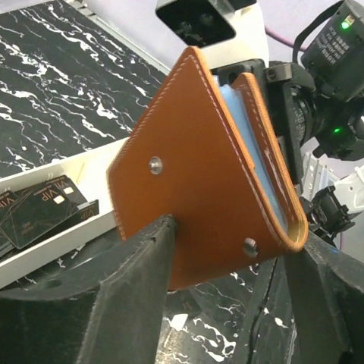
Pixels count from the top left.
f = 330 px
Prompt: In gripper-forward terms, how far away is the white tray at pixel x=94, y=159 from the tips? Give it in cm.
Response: 27.3 centimeters

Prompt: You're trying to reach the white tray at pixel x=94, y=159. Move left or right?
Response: Left

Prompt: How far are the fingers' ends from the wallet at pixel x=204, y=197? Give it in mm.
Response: 26 millimeters

